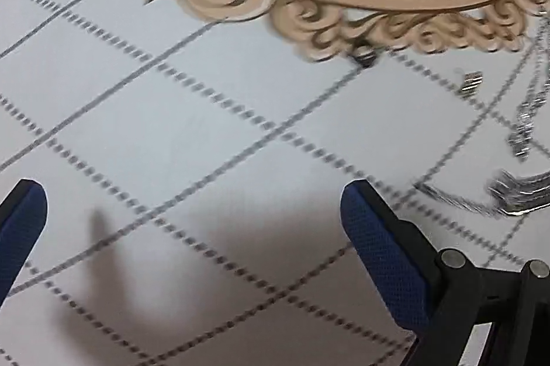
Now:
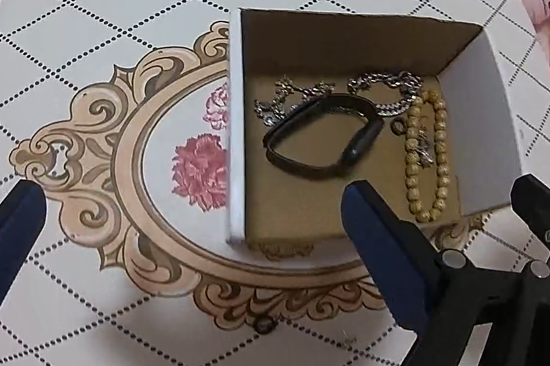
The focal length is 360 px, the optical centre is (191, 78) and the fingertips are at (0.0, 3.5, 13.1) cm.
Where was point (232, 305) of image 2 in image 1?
[319, 28]
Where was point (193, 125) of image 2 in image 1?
out of view
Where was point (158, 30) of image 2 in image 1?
out of view
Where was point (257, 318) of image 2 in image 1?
[353, 45]
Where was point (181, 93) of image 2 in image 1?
out of view
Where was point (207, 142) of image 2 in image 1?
out of view
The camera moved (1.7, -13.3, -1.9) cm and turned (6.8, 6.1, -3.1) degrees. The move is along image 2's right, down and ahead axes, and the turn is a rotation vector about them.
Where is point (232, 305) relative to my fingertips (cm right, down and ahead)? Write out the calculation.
Match in image 1: (319, 28)
Lens distortion: too large to triangulate
Depth ≈ 17.7 cm
Right of the camera ≈ 2.4 cm
Down from the camera ≈ 13.2 cm
From the fingertips = (right, down, depth) - fingertips = (2.4, 13.2, 17.7) - (0.0, 3.5, 13.1) = (2.4, 9.7, 4.6) cm
Between the fingers? no
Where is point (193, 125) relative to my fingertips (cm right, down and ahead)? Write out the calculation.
Match in image 1: out of view, so can't triangulate
Depth ≈ 22.9 cm
Right of the camera = (x - centre x) · depth / focal length = (193 - 191) · 22.9 / 360 = 0.1 cm
Down from the camera = (y - centre y) · depth / focal length = (125 - 78) · 22.9 / 360 = 3.0 cm
From the fingertips = (right, down, depth) - fingertips = (0.1, 3.0, 22.9) - (0.0, 3.5, 13.1) = (0.1, -0.5, 9.8) cm
Between the fingers? no
